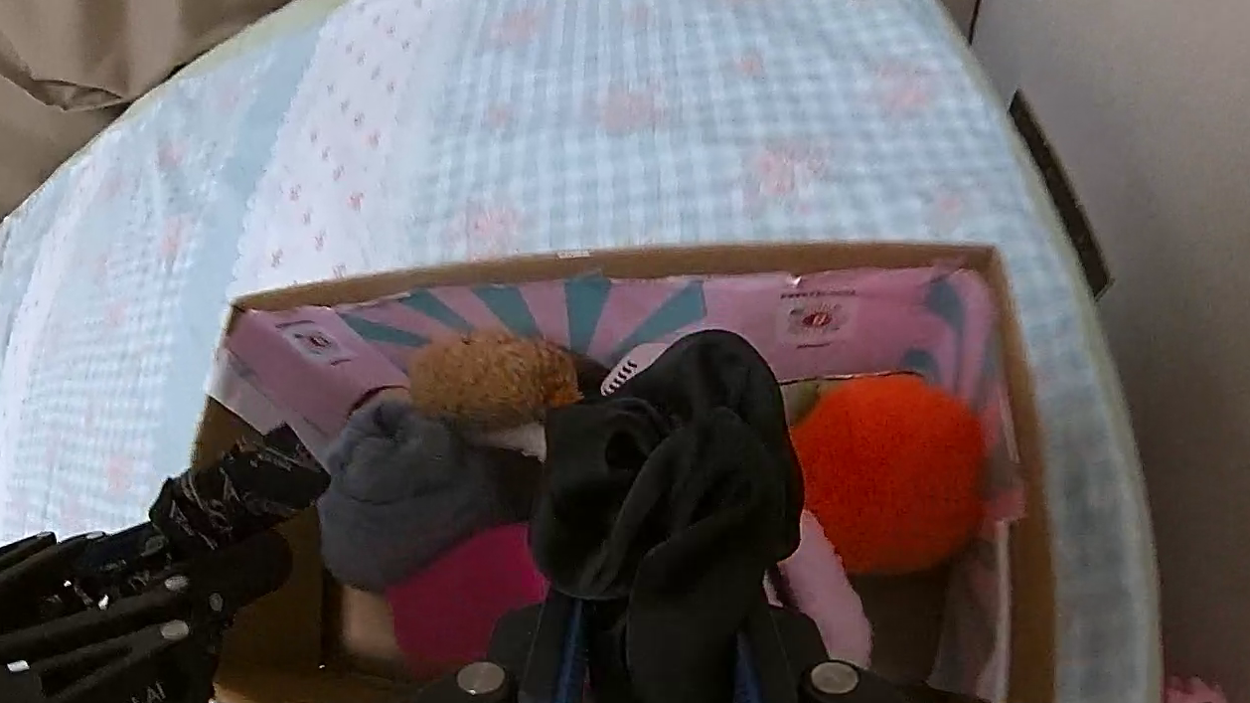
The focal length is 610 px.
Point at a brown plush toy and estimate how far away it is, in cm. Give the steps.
Pixel: (490, 375)
Endpoints: (494, 329), (494, 432)
Size in the image = 432 − 329 = 103 px
True size ≈ 3.8 cm
Distance from the camera = focal length × true size ÷ size in the image = 610 × 3.8 ÷ 103 = 22.5 cm
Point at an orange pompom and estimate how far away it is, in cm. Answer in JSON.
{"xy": [887, 482], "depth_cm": 17.6}
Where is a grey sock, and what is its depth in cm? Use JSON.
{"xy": [390, 482], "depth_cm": 20.5}
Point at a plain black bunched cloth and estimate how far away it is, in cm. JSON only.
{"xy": [670, 504], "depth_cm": 9.9}
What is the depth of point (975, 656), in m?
0.159
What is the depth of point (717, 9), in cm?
34.6
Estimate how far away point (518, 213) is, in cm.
31.4
